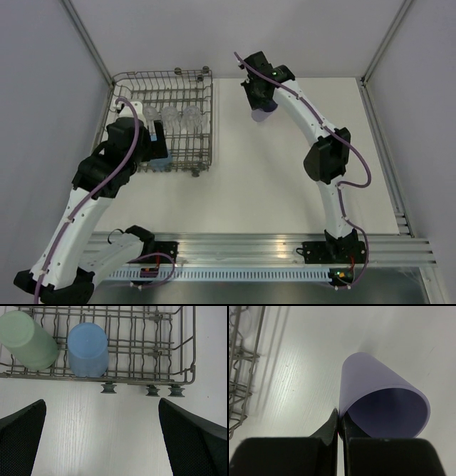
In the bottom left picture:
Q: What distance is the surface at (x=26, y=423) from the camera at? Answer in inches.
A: 4.5 in.
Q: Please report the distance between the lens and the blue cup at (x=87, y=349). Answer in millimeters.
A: 282 mm.
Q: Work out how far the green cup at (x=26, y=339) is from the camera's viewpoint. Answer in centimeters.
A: 27.7 cm.
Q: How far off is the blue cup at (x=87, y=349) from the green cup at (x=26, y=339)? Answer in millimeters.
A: 94 mm.
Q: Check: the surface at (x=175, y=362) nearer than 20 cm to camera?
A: No.
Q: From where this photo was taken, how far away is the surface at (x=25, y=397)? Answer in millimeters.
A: 410 mm.
